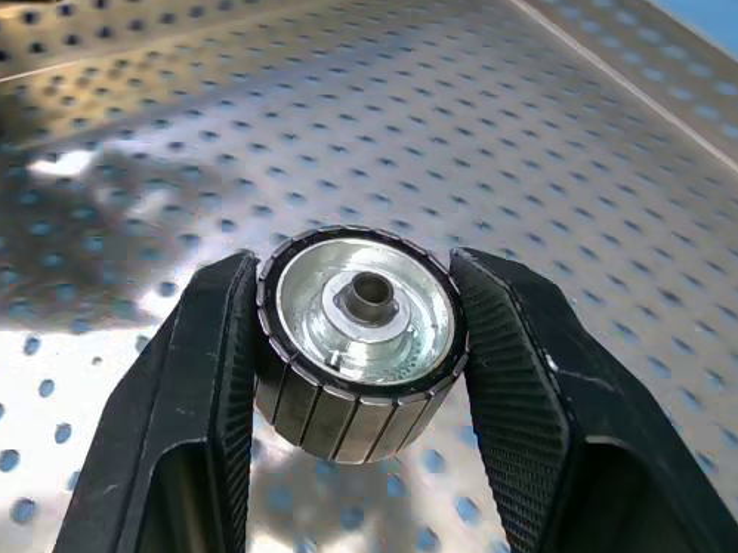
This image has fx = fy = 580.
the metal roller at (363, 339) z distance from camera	83 millimeters.
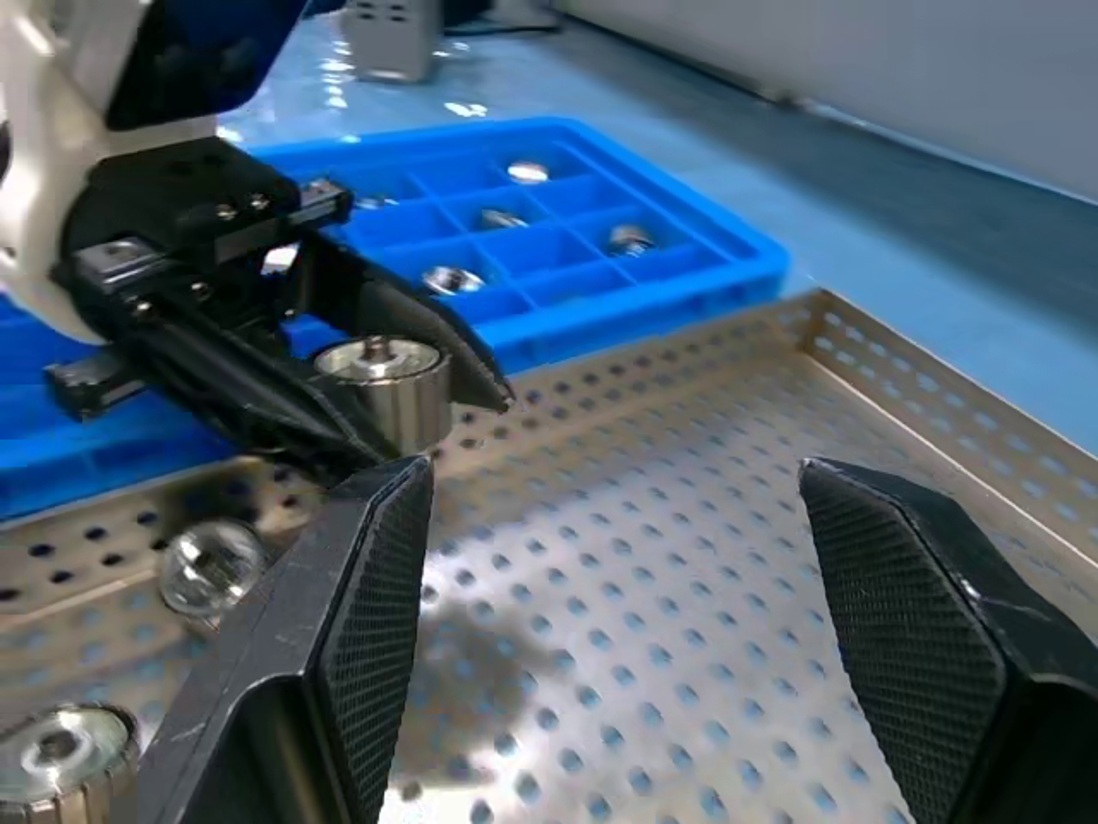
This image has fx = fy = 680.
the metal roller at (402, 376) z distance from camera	164 millimeters.
